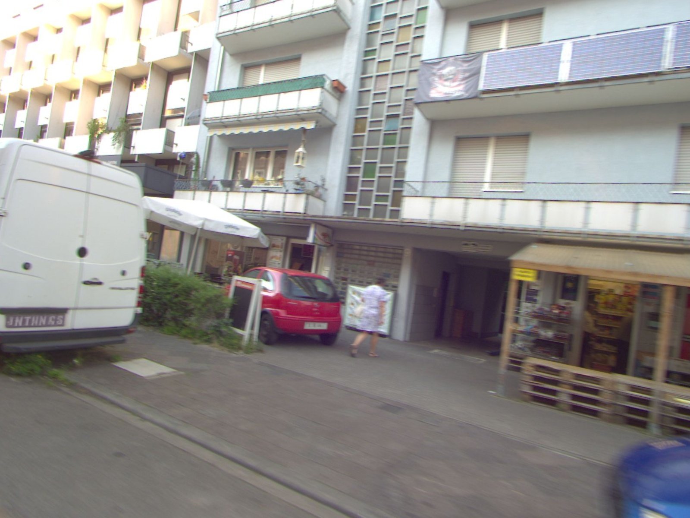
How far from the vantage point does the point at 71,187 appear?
508 centimetres

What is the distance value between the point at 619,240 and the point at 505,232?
1998 mm

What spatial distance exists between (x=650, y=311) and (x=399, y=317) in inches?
211

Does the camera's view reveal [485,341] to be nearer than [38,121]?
Yes

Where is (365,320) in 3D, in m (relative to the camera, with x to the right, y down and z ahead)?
(0.41, 1.15, 8.23)

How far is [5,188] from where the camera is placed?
179 inches

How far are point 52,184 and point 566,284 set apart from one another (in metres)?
9.38

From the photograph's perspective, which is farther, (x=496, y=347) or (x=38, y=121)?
(x=38, y=121)

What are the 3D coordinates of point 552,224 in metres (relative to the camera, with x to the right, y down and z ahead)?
(4.04, -0.64, 8.29)

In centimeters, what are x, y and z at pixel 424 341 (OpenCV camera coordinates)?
(228, 225, 1209)

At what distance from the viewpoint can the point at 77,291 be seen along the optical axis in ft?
16.8

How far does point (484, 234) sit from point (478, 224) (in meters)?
1.00

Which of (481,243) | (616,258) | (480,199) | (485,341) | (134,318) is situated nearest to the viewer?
(134,318)

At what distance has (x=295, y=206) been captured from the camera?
11632 millimetres

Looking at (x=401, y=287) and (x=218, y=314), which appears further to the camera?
(x=401, y=287)

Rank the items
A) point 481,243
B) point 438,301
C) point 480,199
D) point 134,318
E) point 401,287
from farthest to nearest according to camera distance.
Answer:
1. point 438,301
2. point 401,287
3. point 481,243
4. point 480,199
5. point 134,318

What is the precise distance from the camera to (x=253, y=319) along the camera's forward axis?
289 inches

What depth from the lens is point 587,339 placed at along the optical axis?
10.7 m

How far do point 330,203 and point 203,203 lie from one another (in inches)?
136

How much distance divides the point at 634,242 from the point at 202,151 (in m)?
13.2

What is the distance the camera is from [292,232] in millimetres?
13037

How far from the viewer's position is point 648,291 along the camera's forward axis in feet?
27.8

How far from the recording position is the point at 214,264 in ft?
53.4
